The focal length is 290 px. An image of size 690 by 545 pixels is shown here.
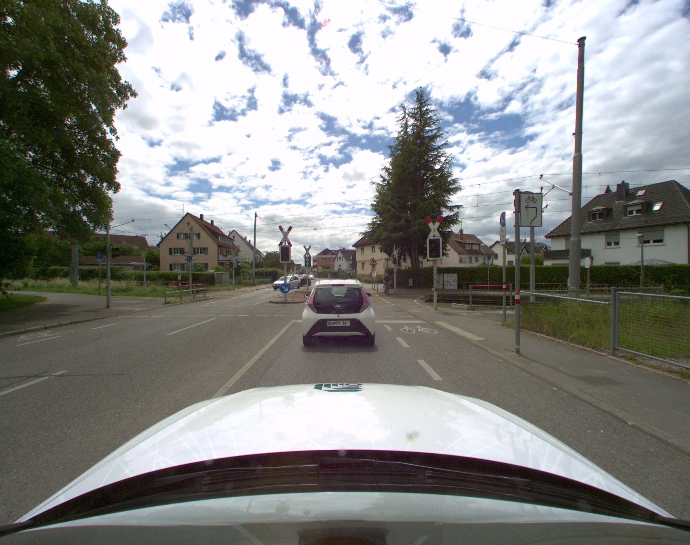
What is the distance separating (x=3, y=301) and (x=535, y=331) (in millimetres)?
21705

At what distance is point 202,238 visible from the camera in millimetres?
52803

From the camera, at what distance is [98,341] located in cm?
713

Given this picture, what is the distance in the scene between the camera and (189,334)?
7.70 m

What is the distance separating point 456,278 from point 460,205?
21.4 ft

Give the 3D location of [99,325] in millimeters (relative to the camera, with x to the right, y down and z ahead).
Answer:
(-8108, 1743, 9376)

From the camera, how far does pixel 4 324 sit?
8.85m

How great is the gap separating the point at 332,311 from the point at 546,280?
2367cm

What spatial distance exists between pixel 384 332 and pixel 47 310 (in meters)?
14.4

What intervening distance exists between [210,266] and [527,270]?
160ft

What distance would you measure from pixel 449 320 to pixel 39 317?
14.8m

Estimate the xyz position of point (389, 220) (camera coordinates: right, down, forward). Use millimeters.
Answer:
(3731, -4391, 25331)

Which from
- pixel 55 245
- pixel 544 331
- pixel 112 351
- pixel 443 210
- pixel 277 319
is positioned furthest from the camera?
pixel 55 245

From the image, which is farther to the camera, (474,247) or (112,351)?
(474,247)

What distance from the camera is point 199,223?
178 feet

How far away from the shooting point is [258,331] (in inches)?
307

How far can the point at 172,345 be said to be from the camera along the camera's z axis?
6496 millimetres

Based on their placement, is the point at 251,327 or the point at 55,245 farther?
the point at 55,245

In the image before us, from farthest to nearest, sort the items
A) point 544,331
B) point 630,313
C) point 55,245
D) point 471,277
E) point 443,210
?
point 55,245
point 443,210
point 471,277
point 630,313
point 544,331

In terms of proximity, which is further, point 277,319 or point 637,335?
point 277,319

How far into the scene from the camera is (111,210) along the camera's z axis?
1622cm

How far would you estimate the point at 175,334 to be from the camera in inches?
304

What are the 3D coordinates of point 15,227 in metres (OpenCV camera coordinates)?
(-10.16, -1.37, 8.65)
